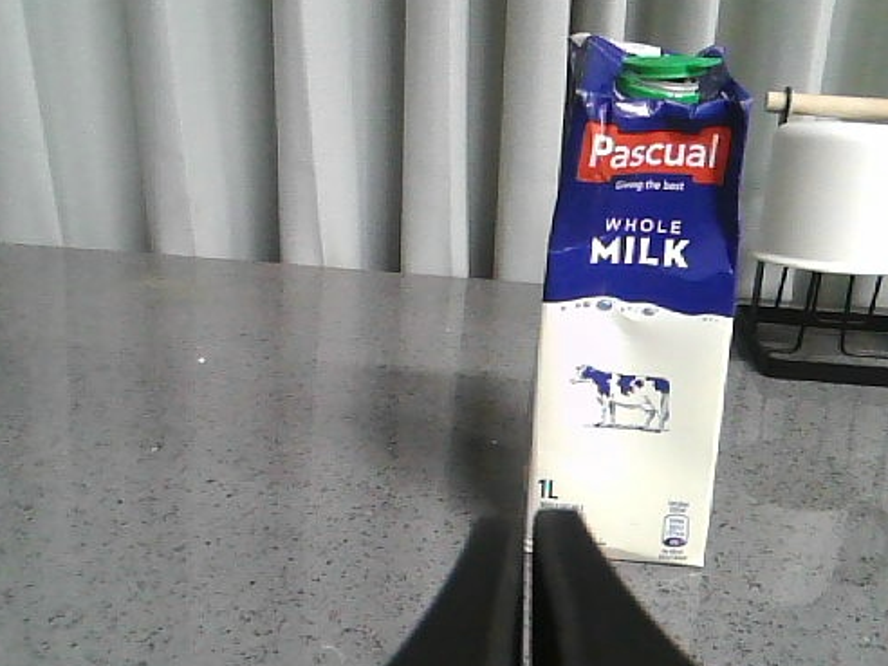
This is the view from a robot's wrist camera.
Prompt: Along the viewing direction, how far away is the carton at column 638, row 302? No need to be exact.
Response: 33 centimetres

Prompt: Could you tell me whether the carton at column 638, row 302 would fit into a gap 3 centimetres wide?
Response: no

